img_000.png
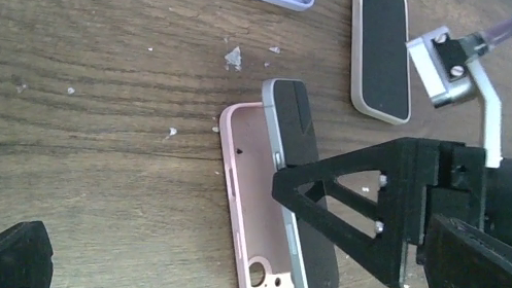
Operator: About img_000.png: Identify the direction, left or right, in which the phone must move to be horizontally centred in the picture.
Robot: Left.
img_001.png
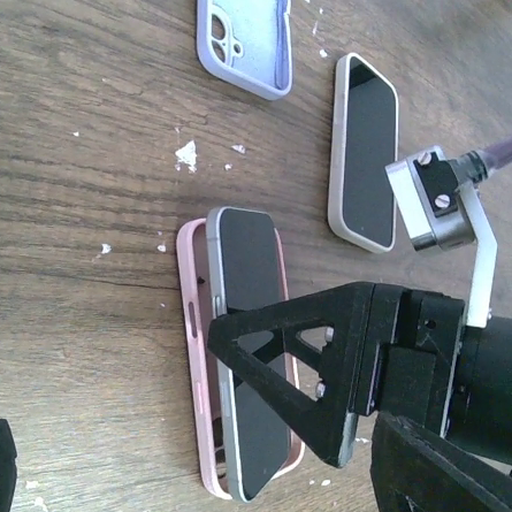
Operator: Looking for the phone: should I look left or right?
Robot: Right.
